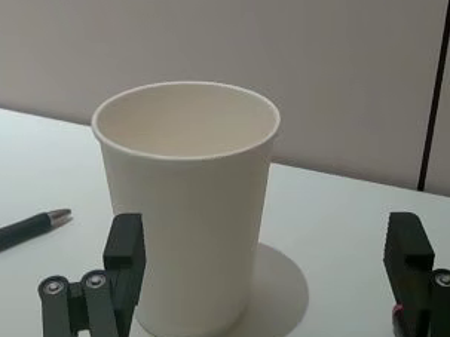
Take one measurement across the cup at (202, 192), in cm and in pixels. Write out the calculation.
Actual span ≈ 12.8 cm
Edges: (176, 81), (233, 323)
Apparent span = √((233 - 176)² + (323 - 81)²) = 249 px
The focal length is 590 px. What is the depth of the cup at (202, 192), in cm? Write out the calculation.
Depth = focal length · actual span / apparent span = 590 · 12.8 / 249 = 30.3 cm
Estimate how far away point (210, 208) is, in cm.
25.0
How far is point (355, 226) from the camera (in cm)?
39.1
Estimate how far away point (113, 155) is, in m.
0.248
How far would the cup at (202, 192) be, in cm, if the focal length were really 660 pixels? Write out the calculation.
Depth = focal length · actual span / apparent span = 660 · 12.8 / 249 = 33.9 cm
